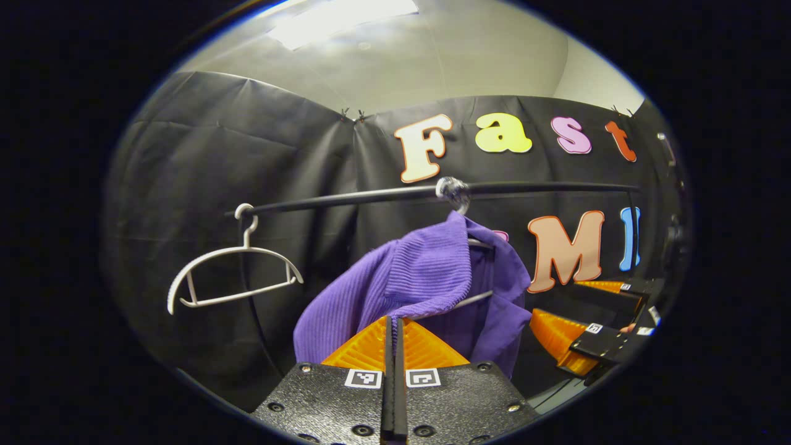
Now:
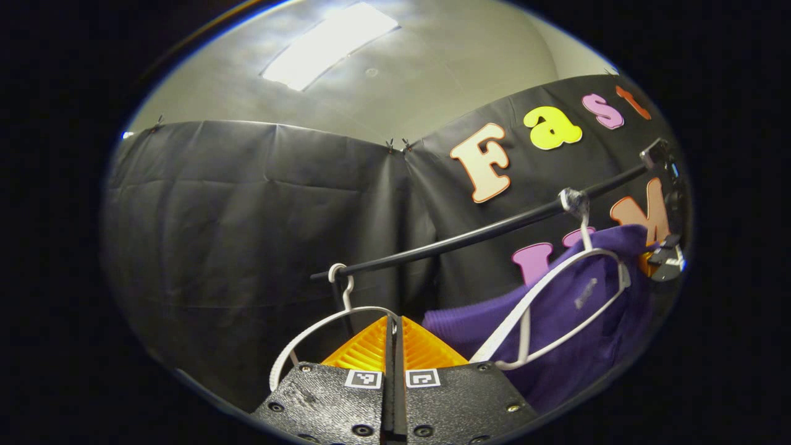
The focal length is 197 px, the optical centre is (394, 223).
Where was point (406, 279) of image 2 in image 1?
[319, 237]
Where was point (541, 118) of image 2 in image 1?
[496, 123]
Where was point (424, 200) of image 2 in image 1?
[357, 169]
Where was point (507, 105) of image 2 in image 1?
[469, 103]
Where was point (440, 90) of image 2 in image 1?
[421, 75]
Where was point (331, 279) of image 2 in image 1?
[237, 216]
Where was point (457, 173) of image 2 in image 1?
[395, 151]
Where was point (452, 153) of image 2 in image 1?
[396, 133]
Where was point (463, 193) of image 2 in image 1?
[394, 171]
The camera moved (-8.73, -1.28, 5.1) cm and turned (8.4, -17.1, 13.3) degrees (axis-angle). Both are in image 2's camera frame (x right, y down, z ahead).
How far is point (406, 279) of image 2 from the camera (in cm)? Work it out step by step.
Same point in image 1: (319, 237)
Lens distortion: too large to triangulate
Depth by eye: about 69.2 cm
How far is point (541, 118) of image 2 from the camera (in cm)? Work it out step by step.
Same point in image 1: (496, 123)
Lens distortion: too large to triangulate
Depth by eye: about 47.2 cm
